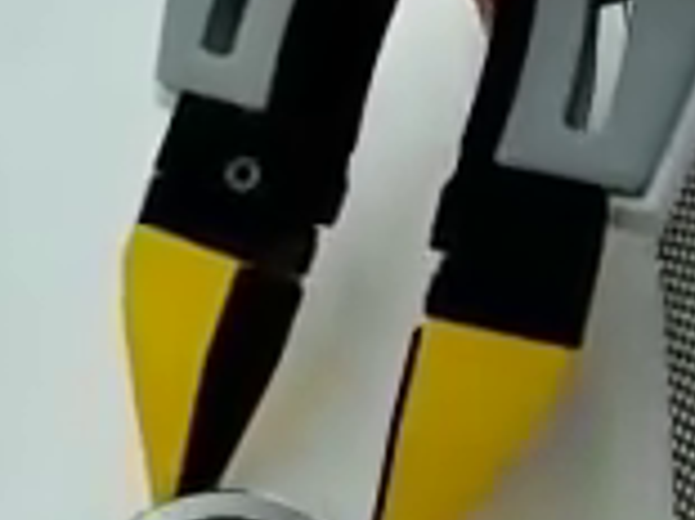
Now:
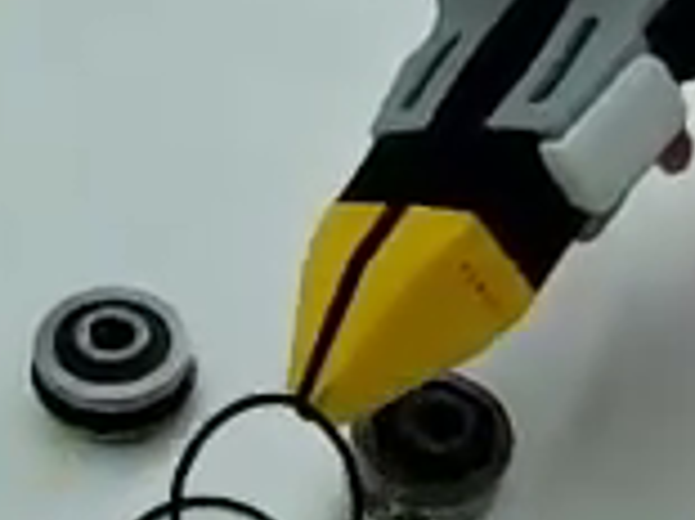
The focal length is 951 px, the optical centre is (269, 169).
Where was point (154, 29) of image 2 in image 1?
out of view
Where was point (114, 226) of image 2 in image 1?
out of view
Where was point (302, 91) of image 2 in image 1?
out of view
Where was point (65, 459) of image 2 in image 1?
out of view
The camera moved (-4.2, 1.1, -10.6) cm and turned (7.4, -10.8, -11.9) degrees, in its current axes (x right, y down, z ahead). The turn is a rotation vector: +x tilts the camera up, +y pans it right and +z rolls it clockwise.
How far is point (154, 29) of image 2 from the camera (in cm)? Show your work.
Match in image 1: out of view, so can't triangulate
Depth by eye ~ 42.9 cm
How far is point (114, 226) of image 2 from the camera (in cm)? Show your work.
Match in image 1: out of view, so can't triangulate
Depth by eye ~ 31.3 cm
